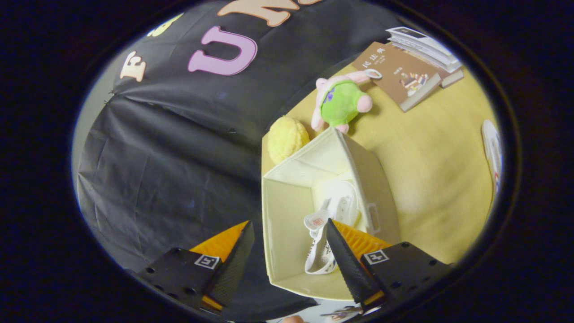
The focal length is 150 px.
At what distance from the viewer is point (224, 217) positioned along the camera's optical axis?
678 millimetres

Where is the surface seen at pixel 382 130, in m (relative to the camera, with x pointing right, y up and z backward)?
(0.219, 0.101, -0.291)

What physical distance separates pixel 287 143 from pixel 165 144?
732 millimetres

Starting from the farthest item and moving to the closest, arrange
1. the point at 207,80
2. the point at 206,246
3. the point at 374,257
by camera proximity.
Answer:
the point at 207,80 > the point at 206,246 > the point at 374,257

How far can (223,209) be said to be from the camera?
693 mm

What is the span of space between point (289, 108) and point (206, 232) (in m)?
0.895

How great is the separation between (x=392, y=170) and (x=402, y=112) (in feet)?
0.544

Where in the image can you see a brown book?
[399,74]

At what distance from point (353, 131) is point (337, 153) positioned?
158mm

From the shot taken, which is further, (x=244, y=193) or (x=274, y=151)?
(x=244, y=193)

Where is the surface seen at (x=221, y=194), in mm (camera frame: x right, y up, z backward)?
(-373, -171, -723)

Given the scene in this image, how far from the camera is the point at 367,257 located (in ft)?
0.212

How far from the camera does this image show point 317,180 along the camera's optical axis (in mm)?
349

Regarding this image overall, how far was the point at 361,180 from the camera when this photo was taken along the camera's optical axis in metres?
0.160

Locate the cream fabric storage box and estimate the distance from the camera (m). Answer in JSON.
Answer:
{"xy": [287, 211], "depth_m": 0.301}

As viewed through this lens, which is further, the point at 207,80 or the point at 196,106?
the point at 196,106

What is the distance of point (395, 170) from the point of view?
25.1 centimetres

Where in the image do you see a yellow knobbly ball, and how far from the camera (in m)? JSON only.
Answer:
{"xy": [287, 138], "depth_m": 0.448}

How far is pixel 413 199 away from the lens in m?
0.204

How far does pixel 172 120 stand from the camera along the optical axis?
65.8 centimetres
